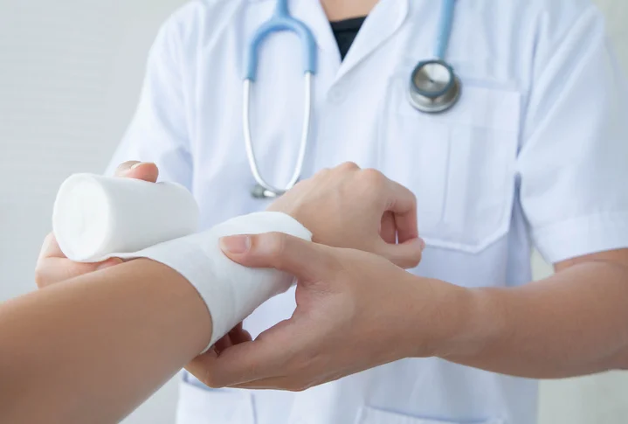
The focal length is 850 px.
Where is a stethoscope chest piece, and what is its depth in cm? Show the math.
Pixel: (433, 86)
Edge pixels: (431, 113), (437, 59)
Apparent size = √((437 - 431)² + (113 - 59)²) = 54 px
True size ≈ 4.7 cm
Distance from the camera = focal length · true size / apparent size = 850 · 4.7 / 54 = 74.0 cm
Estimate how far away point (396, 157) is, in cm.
76.2
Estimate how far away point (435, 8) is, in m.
0.796
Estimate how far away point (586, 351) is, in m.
0.657
